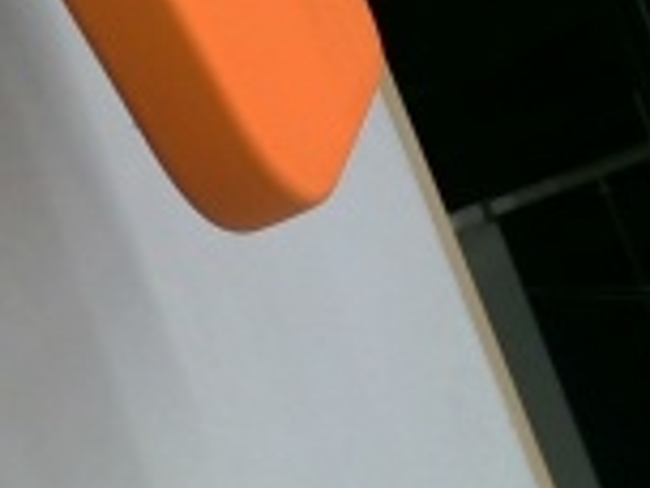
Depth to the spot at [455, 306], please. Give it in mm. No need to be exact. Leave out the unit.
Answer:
426
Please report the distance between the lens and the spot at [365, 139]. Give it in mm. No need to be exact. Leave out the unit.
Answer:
395
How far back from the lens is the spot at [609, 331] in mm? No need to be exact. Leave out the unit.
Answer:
1575
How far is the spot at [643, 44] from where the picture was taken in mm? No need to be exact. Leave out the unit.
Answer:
1018
